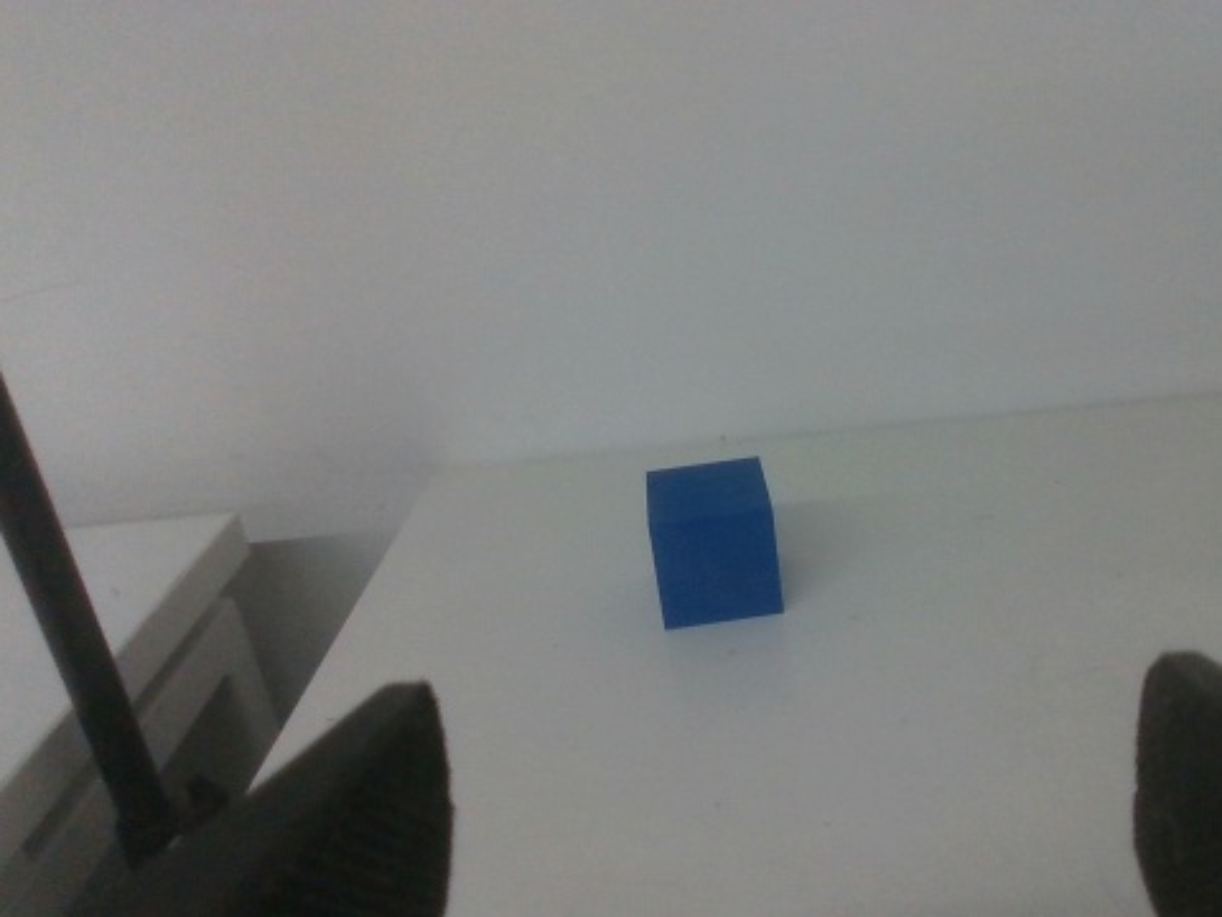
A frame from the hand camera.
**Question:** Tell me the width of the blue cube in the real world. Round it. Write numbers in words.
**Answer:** five centimetres

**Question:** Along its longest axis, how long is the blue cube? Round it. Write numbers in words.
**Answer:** seven centimetres

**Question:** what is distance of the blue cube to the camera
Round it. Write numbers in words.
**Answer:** forty-seven centimetres

